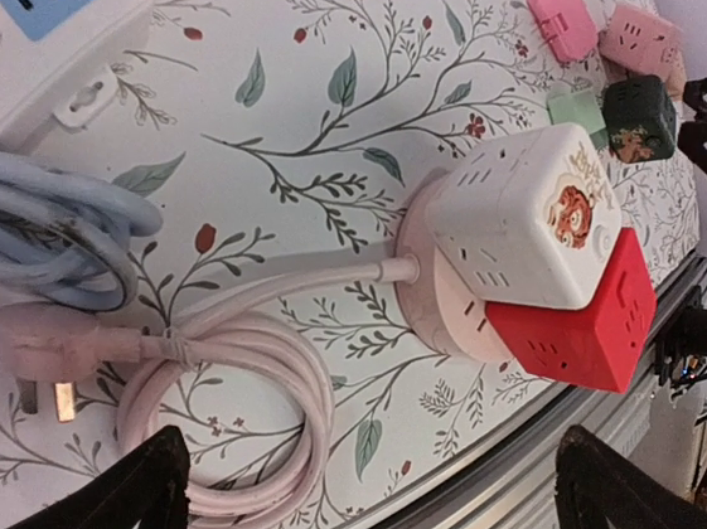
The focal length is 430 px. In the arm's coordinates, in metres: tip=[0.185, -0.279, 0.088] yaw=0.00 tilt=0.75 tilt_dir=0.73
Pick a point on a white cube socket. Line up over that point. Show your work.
White cube socket: at (524, 218)
Where the gripper would land: (250, 372)
Offset right in the image ≈ 0.061 m
Offset up in the image ≈ 0.061 m
Image right, in the arm's axes = (cos(yaw), sin(yaw)) = (cos(0.00), sin(0.00)) = (1.000, 0.000)
Image up, in the arm's axes = (-sin(yaw), cos(yaw)) = (0.000, 1.000)
Move = offset right × image right + offset up × image up = 0.061 × (1.000, 0.000) + 0.061 × (0.000, 1.000) = (0.061, 0.061) m
Goal = tip + move = (0.185, -0.279) + (0.061, 0.061) = (0.246, -0.218) m
Length of the move = √(0.061² + 0.061²) = 0.086 m
Lined up before the move (within 0.02 m)? 0.086 ≥ 0.02, so no
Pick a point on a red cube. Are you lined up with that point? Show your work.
Red cube: at (590, 346)
Where the gripper would land: (250, 372)
Offset right in the image ≈ 0.111 m
Offset up in the image ≈ 0.011 m
Image right, in the arm's axes = (cos(yaw), sin(yaw)) = (cos(0.00), sin(0.00)) = (1.000, 0.000)
Image up, in the arm's axes = (-sin(yaw), cos(yaw)) = (0.000, 1.000)
Move = offset right × image right + offset up × image up = 0.111 × (1.000, 0.000) + 0.011 × (0.000, 1.000) = (0.111, 0.011) m
Goal = tip + move = (0.185, -0.279) + (0.111, 0.011) = (0.296, -0.268) m
Length of the move = √(0.111² + 0.011²) = 0.112 m
Lined up (within 0.02 m)? 0.112 ≥ 0.02, so no
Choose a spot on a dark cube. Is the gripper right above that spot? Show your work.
Dark cube: at (637, 107)
Where the gripper would land: (250, 372)
Offset right in the image ≈ 0.299 m
Offset up in the image ≈ 0.171 m
Image right, in the arm's axes = (cos(yaw), sin(yaw)) = (cos(0.00), sin(0.00)) = (1.000, 0.000)
Image up, in the arm's axes = (-sin(yaw), cos(yaw)) = (0.000, 1.000)
Move = offset right × image right + offset up × image up = 0.299 × (1.000, 0.000) + 0.171 × (0.000, 1.000) = (0.299, 0.171) m
Goal = tip + move = (0.185, -0.279) + (0.299, 0.171) = (0.484, -0.108) m
Length of the move = √(0.299² + 0.171²) = 0.344 m
Lined up (within 0.02 m)? 0.344 ≥ 0.02, so no
